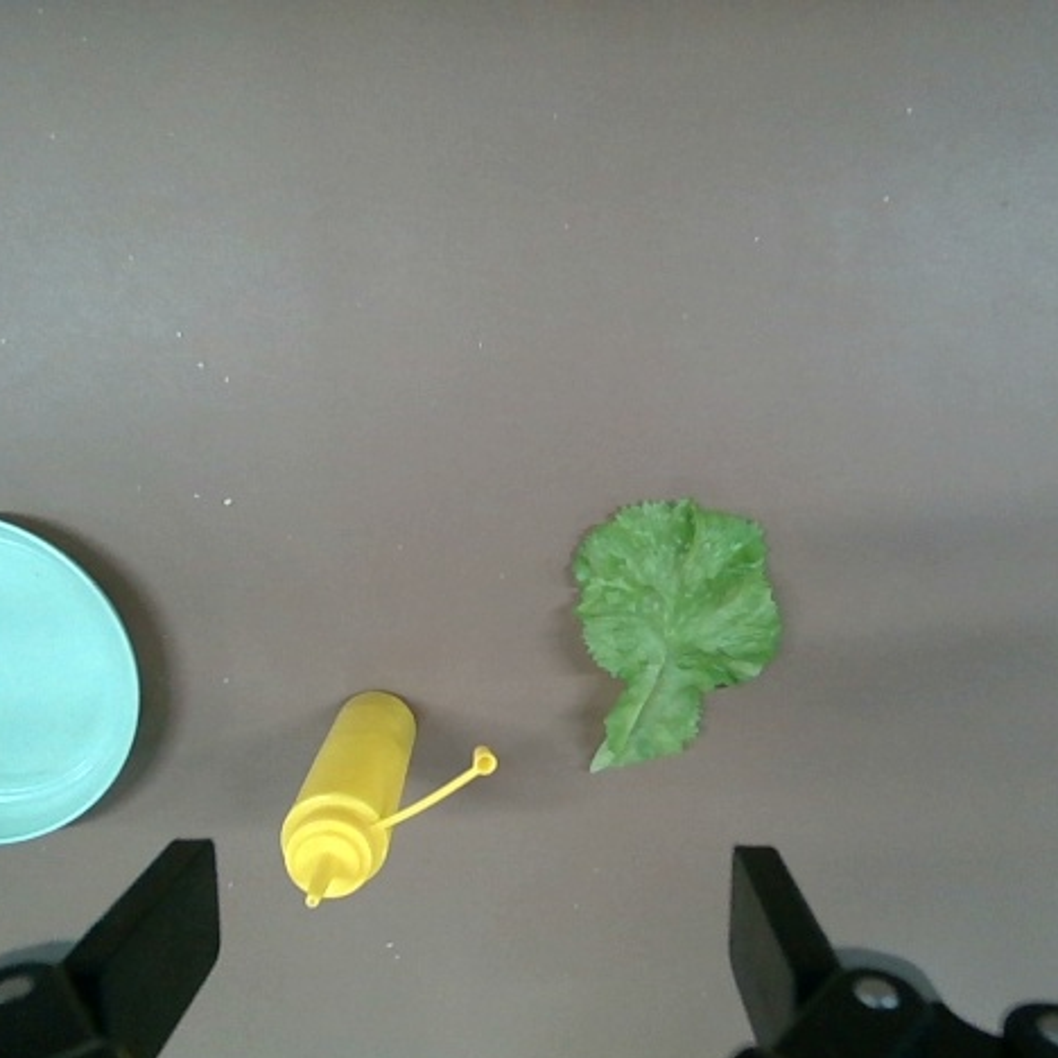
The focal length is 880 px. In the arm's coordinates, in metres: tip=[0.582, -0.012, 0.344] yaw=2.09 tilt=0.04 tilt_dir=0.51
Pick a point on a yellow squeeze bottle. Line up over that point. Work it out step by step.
Yellow squeeze bottle: pixel (342, 819)
Spot straight below the gripper: (516, 554)
Gap right in the image ≈ -0.075 m
Gap up in the image ≈ -0.092 m
Image right, in the arm's axes = (cos(yaw), sin(yaw)) = (cos(2.09), sin(2.09)) = (-0.496, 0.868)
Image up, in the arm's axes = (-sin(yaw), cos(yaw)) = (-0.868, -0.496)
Move = gap right * image right + gap up * image up = -0.075 * (-0.496, 0.868) + (-0.092) * (-0.868, -0.496) = (0.117, -0.019) m
New position = tip + move = (0.582, -0.012) + (0.117, -0.019) = (0.699, -0.031) m
Distance to move = sqrt(0.117^2 + (-0.019)^2) = 0.119 m
Already lined up (within 0.02 m)? 0.119 >= 0.02, so no
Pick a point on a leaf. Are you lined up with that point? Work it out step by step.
Leaf: pixel (679, 611)
Spot straight below the gripper: (516, 554)
Gap right in the image ≈ 0.092 m
Gap up in the image ≈ -0.033 m
Image right, in the arm's axes = (cos(yaw), sin(yaw)) = (cos(2.09), sin(2.09)) = (-0.496, 0.868)
Image up, in the arm's axes = (-sin(yaw), cos(yaw)) = (-0.868, -0.496)
Move = gap right * image right + gap up * image up = 0.092 * (-0.496, 0.868) + (-0.033) * (-0.868, -0.496) = (-0.017, 0.096) m
New position = tip + move = (0.582, -0.012) + (-0.017, 0.096) = (0.565, 0.084) m
Distance to move = sqrt((-0.017)^2 + 0.096^2) = 0.097 m
Lined up (within 0.02 m)? 0.097 >= 0.02, so no
